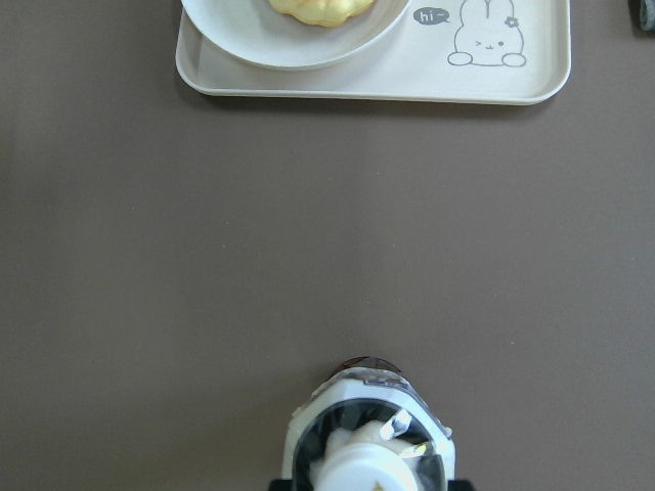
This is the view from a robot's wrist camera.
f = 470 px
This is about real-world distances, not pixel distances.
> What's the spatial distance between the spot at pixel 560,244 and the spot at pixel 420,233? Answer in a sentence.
The distance of the spot at pixel 560,244 from the spot at pixel 420,233 is about 9.9 centimetres.
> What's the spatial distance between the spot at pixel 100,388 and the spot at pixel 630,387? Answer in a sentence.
The distance of the spot at pixel 100,388 from the spot at pixel 630,387 is about 36.9 centimetres.
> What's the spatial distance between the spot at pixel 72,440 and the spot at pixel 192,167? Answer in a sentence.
The distance of the spot at pixel 72,440 from the spot at pixel 192,167 is about 21.9 centimetres.
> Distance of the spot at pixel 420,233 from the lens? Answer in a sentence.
As far as I can tell, the spot at pixel 420,233 is 34.7 centimetres from the camera.
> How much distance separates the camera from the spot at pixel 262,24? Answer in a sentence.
The spot at pixel 262,24 is at a depth of 38.8 centimetres.
